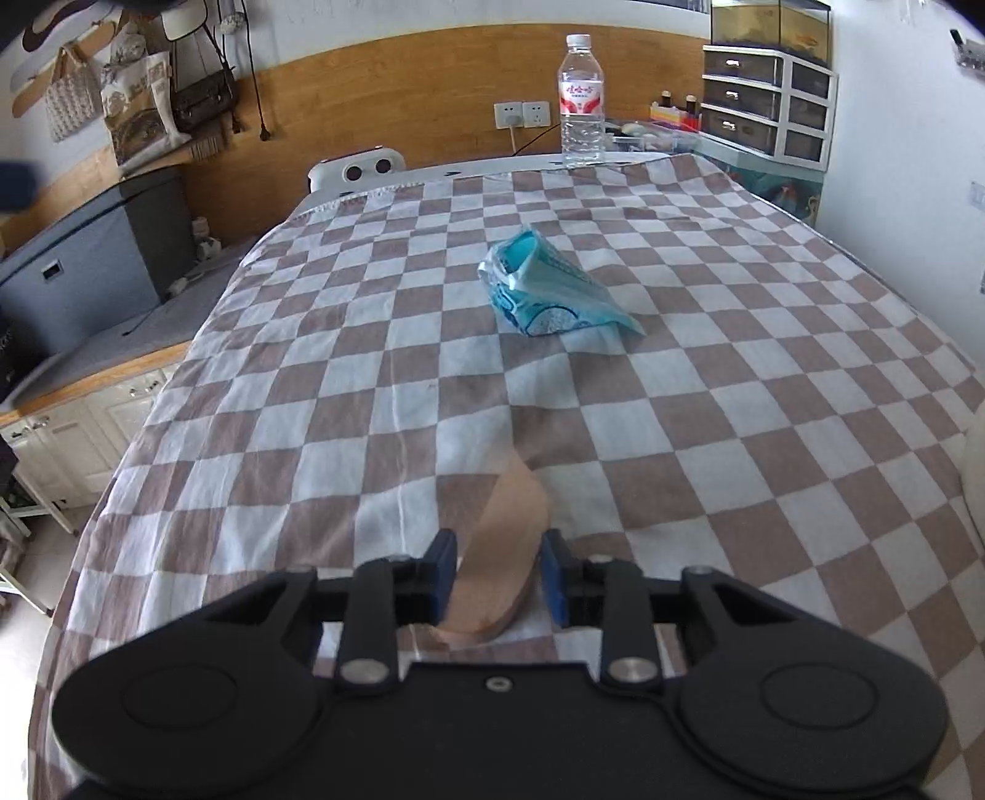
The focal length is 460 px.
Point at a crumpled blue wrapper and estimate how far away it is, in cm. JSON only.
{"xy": [548, 293], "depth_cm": 24.7}
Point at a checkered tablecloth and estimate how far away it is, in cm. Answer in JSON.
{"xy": [739, 394], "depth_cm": 23.3}
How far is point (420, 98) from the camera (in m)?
1.061
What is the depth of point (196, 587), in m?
0.166
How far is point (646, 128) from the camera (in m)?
1.039
